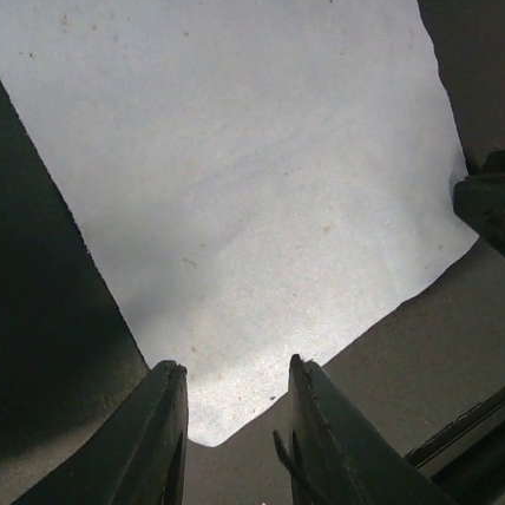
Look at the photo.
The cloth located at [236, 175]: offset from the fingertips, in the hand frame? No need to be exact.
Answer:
Left 0 inches / up 1 inch / forward 2 inches.
